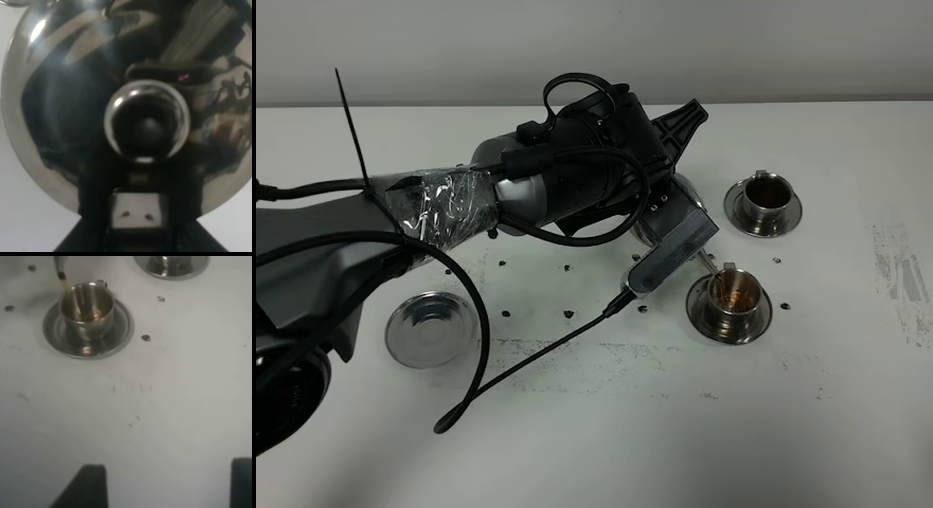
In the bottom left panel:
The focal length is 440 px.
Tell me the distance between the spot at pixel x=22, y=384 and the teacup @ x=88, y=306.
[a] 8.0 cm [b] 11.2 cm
b
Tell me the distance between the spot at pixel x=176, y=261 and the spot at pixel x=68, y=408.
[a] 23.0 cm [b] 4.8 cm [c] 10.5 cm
a
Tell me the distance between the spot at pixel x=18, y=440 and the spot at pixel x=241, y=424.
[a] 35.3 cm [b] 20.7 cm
b
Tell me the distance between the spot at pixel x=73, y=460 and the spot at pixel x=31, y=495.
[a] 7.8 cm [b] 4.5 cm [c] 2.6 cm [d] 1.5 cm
b
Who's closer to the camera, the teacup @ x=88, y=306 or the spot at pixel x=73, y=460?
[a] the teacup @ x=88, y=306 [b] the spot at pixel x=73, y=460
b
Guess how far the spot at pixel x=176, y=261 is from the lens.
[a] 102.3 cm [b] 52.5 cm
b
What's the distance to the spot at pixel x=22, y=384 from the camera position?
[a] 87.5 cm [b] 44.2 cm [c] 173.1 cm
b
